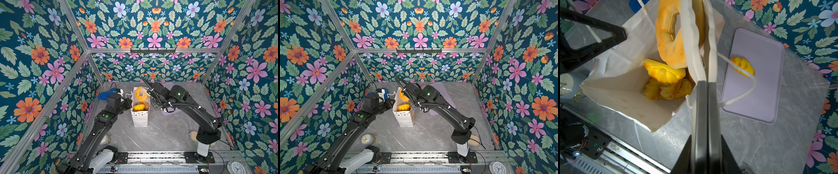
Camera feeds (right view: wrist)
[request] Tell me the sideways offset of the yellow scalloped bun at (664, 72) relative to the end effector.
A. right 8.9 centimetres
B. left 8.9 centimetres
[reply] B
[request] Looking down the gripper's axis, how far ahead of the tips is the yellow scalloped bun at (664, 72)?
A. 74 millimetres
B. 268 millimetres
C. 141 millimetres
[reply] C
